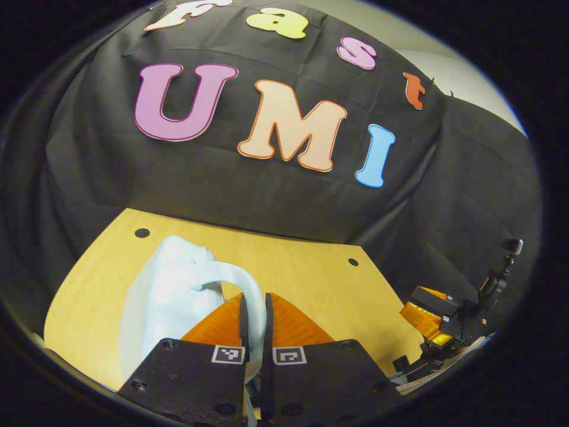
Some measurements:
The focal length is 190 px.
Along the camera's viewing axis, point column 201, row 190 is 0.580m out.
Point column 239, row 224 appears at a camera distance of 0.692m.
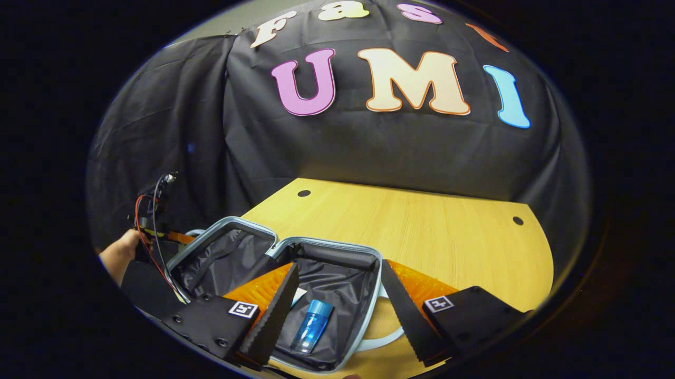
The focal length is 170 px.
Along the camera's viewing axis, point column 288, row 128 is 0.658m out.
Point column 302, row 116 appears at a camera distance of 0.607m.
